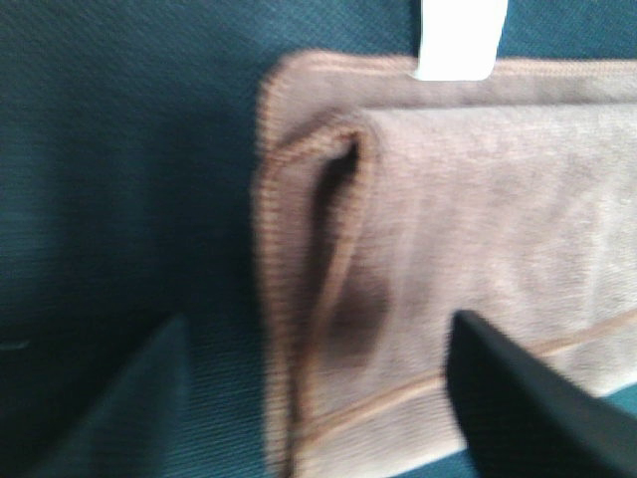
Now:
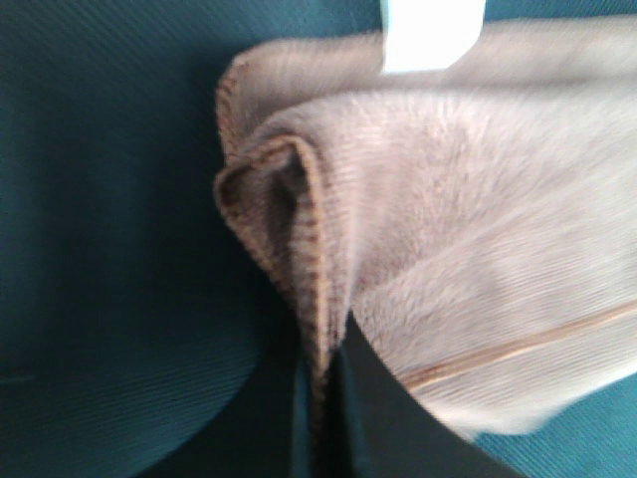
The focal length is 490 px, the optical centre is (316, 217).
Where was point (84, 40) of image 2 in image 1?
out of view
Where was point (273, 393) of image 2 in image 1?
on the gripper
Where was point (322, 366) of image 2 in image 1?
on the gripper
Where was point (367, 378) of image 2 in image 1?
on the gripper
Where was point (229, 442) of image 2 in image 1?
on the gripper
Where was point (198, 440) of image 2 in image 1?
on the gripper
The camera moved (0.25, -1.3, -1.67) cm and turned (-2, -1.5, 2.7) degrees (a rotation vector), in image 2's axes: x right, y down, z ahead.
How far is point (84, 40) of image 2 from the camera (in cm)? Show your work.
In image 1: out of view, so can't triangulate
Estimated depth ≈ 12.9 cm
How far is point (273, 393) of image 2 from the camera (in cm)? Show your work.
In image 1: it moves with the camera, so can't triangulate
Estimated depth ≈ 8.0 cm
